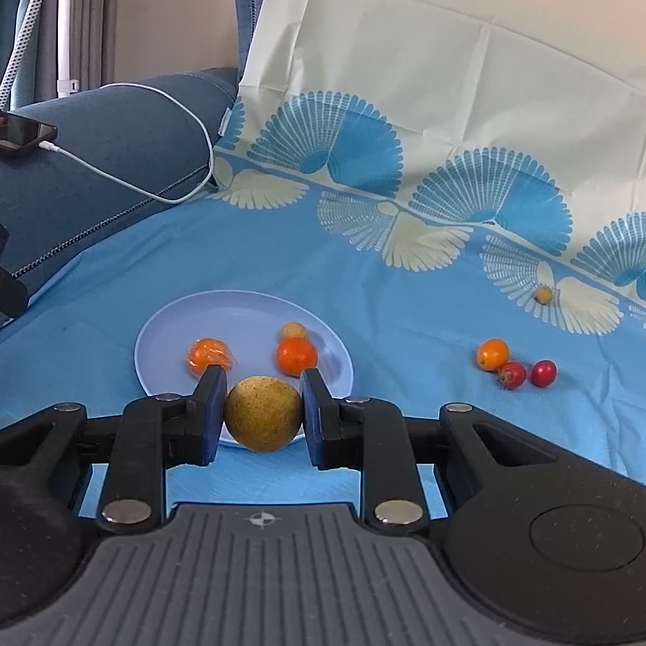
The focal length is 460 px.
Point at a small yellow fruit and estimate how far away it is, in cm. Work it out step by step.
Position in the image: (263, 408)
Edges: (262, 376), (262, 452)
Size in the image = 452 − 376 = 76 px
True size ≈ 2.1 cm
Depth = focal length × true size / size in the image = 460 × 2.1 / 76 = 12.7 cm
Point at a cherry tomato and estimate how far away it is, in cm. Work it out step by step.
Position in the image: (294, 355)
Edges: (278, 366), (312, 345)
Size in the image = √((312 − 278)² + (366 − 345)²) = 40 px
True size ≈ 3.7 cm
Depth = focal length × true size / size in the image = 460 × 3.7 / 40 = 42.5 cm
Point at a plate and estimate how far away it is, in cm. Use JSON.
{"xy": [246, 319], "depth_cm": 47.1}
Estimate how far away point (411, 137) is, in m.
0.69
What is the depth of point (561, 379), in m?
0.45
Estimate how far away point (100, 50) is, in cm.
101.8
